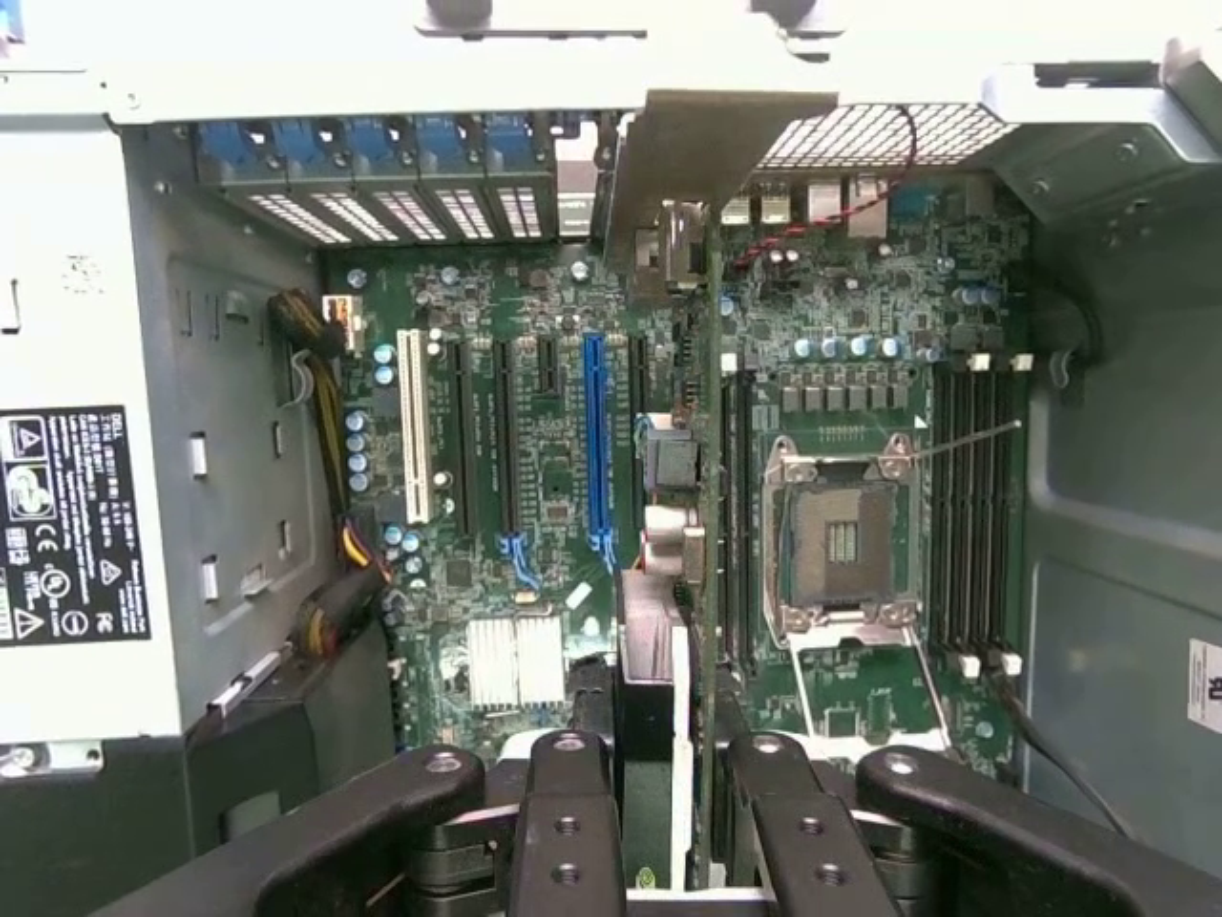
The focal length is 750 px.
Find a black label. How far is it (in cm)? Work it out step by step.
Position in the image: (67, 526)
Endpoints: (65, 407), (75, 642)
Size in the image = sqrt((75 - 65)^2 + (642 - 407)^2) = 235 px
Physical size ≈ 6.4 cm
Depth = focal length * physical size / size in the image = 750 * 6.4 / 235 = 20.4 cm
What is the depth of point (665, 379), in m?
0.346
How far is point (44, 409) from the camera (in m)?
0.197
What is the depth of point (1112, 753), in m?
0.311
